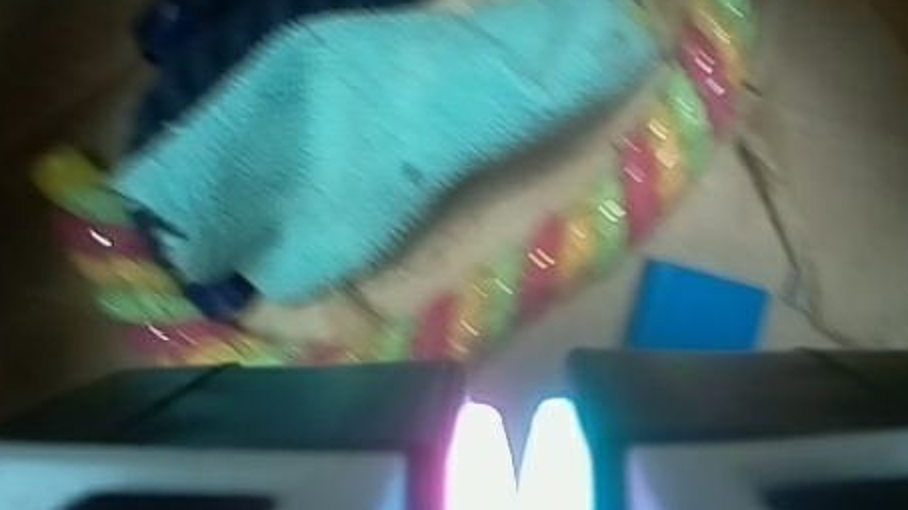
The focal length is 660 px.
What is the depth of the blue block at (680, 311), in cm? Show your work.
Real span ≈ 3.3 cm
Edge pixels: (637, 301), (758, 331)
Apparent span = sqrt((758 - 637)^2 + (331 - 301)^2) = 125 px
Distance = focal length * real span / apparent span = 660 * 3.3 / 125 = 17.4 cm
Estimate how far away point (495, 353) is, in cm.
17.5
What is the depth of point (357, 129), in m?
0.154
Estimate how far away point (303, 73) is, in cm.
15.2
